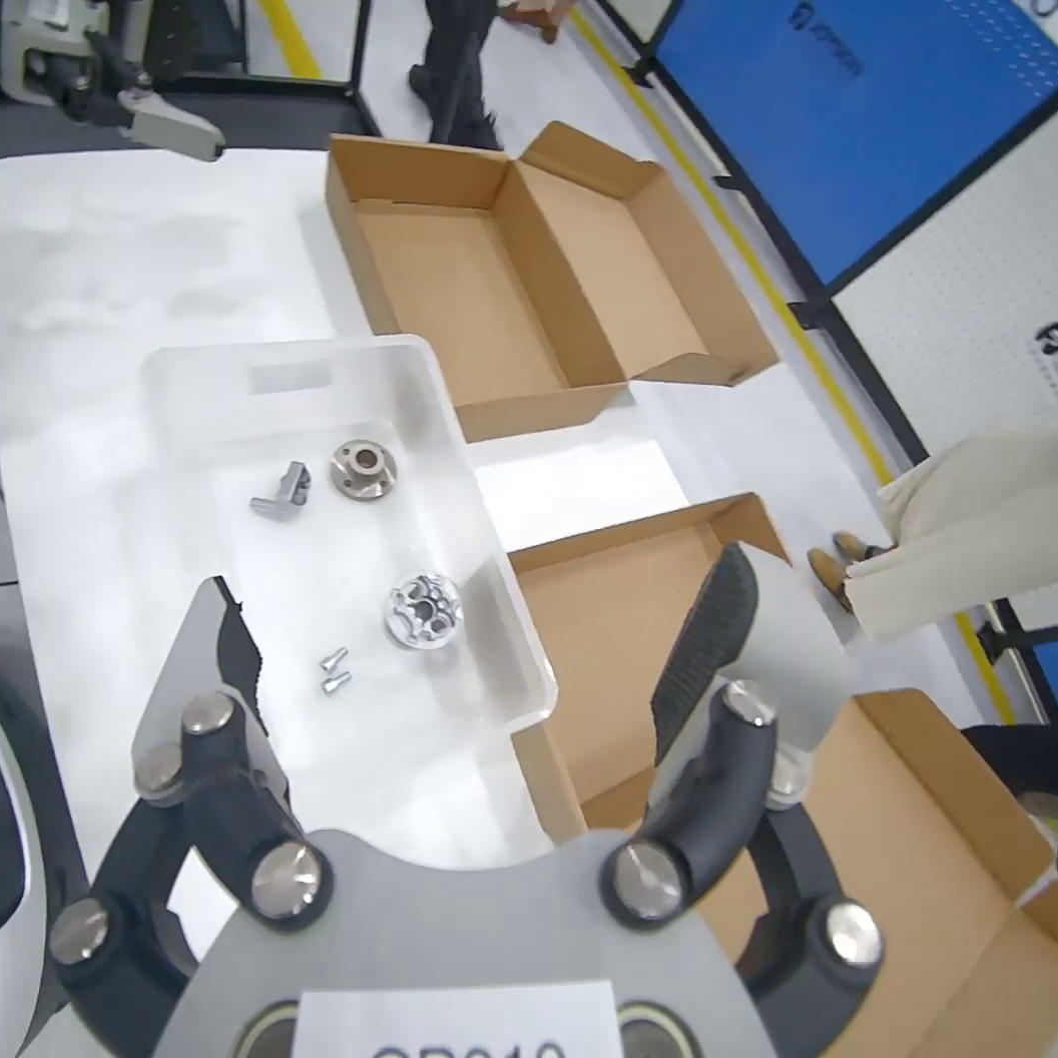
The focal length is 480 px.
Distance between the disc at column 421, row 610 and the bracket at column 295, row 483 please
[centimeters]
14.3 cm

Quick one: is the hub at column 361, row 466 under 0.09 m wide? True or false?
true

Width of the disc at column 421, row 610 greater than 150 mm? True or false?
false

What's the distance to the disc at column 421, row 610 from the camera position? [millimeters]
398 mm

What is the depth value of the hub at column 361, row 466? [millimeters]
413 mm

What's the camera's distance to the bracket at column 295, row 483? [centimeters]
38.0 cm

